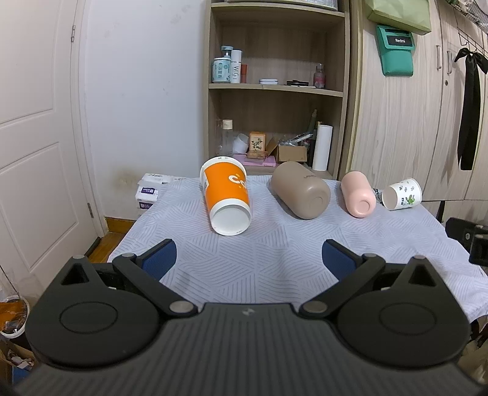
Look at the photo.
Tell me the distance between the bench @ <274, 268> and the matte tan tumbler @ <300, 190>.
Approx. 13.5 centimetres

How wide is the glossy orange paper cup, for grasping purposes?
Approx. 6.8 centimetres

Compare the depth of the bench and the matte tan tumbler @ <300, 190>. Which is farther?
The matte tan tumbler

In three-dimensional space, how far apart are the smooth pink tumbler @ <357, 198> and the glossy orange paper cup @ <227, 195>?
Approx. 22.6 centimetres

